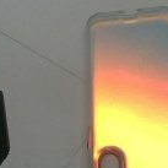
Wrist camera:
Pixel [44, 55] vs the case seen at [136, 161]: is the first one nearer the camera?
nope
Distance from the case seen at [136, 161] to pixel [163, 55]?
85 mm
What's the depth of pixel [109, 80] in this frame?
205 mm
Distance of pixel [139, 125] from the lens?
186 mm
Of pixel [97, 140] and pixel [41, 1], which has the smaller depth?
pixel [97, 140]
